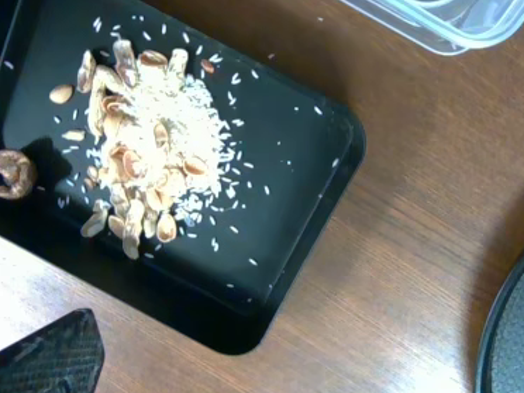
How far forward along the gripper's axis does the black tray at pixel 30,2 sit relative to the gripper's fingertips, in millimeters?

256

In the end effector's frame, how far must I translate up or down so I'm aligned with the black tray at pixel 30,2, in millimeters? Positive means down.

-40

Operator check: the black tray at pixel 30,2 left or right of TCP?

left

